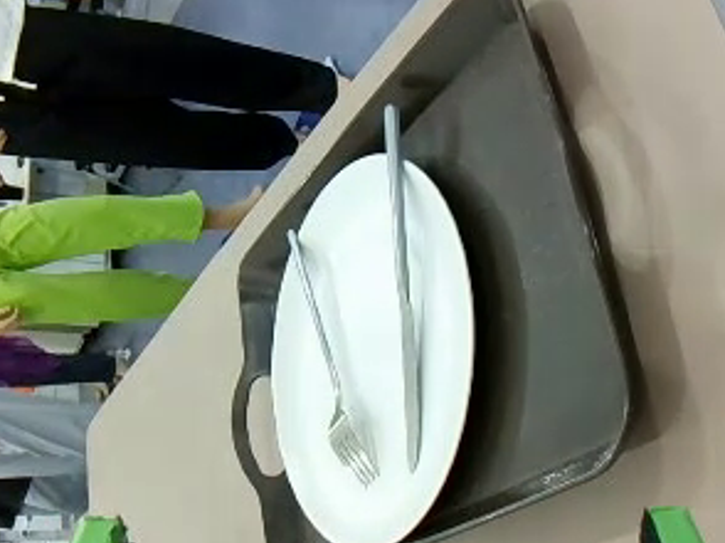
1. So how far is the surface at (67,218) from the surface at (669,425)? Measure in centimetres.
245.7 cm
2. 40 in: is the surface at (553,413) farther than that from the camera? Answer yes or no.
no
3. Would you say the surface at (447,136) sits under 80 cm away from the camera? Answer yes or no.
yes
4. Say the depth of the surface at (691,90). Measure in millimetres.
389 mm
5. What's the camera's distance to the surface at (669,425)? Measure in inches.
14.9 in
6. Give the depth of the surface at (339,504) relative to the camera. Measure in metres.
0.593 m
